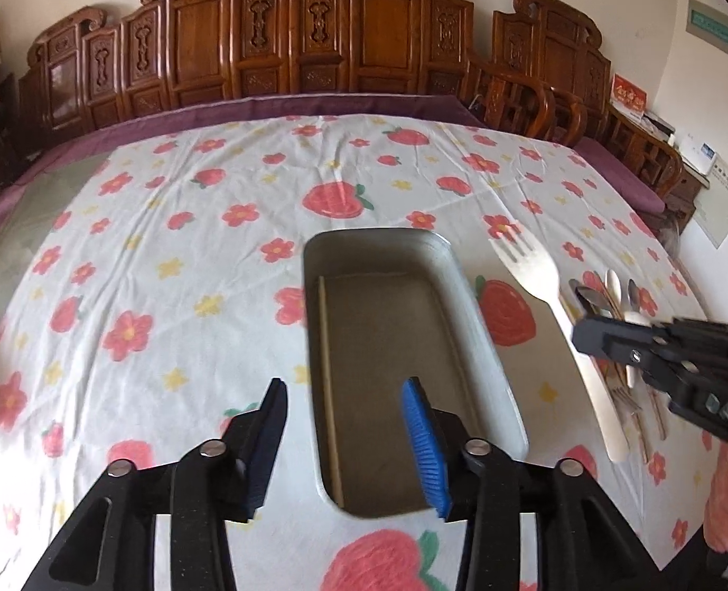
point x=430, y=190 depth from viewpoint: 413 mm
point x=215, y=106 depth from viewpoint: 917 mm
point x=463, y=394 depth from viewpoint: 234 mm
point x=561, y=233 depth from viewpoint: 393 mm
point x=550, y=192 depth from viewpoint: 467 mm
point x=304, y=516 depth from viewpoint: 171 mm
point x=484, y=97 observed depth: 948 mm
